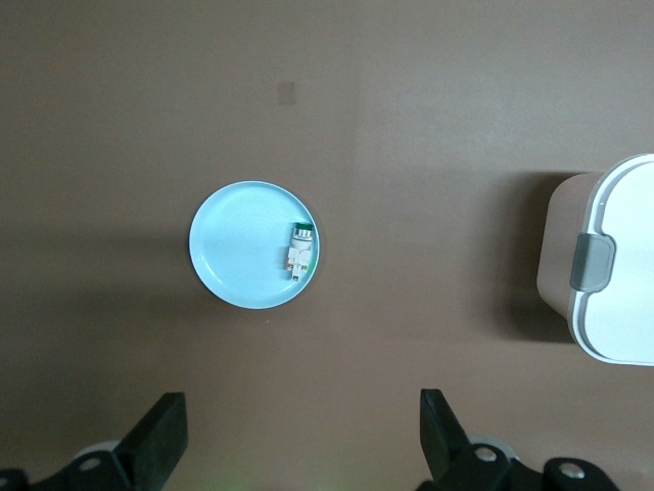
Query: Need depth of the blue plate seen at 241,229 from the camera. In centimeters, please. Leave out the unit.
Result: 57.2
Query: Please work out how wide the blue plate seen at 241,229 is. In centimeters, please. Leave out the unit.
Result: 18.5
